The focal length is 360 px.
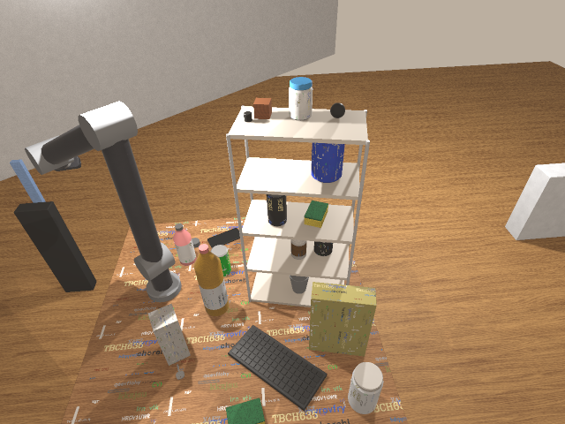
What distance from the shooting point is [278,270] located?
1235mm

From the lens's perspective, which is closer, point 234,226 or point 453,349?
point 234,226

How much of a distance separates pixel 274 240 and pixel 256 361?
16.52 inches

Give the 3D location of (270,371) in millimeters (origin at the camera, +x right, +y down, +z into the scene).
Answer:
(-37, 499, 1135)

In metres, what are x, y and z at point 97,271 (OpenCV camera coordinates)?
(-1.285, 0.414, 2.520)

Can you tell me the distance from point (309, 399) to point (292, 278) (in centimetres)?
42.9

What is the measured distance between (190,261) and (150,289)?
193mm

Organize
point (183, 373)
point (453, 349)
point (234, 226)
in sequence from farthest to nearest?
point (453, 349) → point (234, 226) → point (183, 373)

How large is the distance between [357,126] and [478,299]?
1.849 meters

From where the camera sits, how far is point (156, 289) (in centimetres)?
135.8

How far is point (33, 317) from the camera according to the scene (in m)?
2.244

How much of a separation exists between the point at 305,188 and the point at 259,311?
54.8 centimetres

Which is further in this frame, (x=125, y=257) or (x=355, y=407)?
(x=125, y=257)

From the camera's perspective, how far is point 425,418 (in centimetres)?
175.1

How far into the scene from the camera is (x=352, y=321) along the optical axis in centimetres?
106.7

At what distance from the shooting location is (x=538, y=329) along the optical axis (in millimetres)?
2096

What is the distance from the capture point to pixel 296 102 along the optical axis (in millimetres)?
929

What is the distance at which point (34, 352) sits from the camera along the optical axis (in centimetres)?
206.7

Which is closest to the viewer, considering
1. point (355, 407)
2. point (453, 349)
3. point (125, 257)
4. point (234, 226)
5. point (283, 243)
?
point (355, 407)

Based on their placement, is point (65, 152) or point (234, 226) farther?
point (234, 226)

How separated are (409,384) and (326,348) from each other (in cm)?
96.9

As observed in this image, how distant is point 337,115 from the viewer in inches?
37.41

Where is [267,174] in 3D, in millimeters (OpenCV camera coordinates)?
(-43, -112, 1078)
